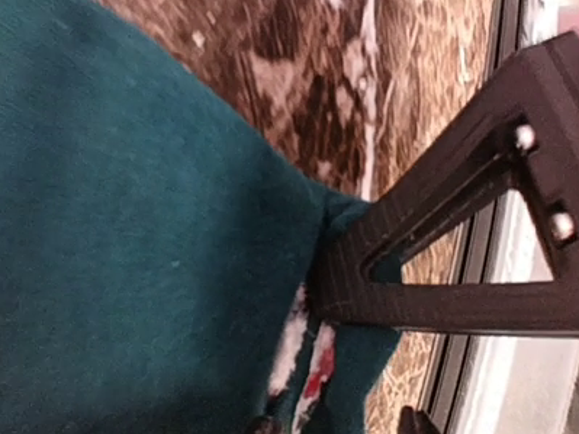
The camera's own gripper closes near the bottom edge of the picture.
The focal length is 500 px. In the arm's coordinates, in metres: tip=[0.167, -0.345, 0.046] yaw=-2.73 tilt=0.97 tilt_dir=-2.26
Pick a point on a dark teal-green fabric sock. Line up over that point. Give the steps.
Dark teal-green fabric sock: pixel (99, 244)
Going straight down, the gripper lands at: (251, 394)
Error right in the picture ≈ -0.035 m
Error up in the picture ≈ 0.040 m
Picture right, in the arm's axes = (cos(yaw), sin(yaw)) = (cos(-2.73), sin(-2.73)) = (-0.916, -0.400)
Picture up, in the arm's axes = (-sin(yaw), cos(yaw)) = (0.400, -0.916)
Move = error right · picture right + error up · picture up = -0.035 · (-0.916, -0.400) + 0.040 · (0.400, -0.916) = (0.048, -0.023) m
Goal = tip + move = (0.167, -0.345) + (0.048, -0.023) = (0.215, -0.368) m
Length of the move = √(0.048² + (-0.023)²) = 0.053 m
Lined up before the move (within 0.02 m)? 0.053 ≥ 0.02, so no
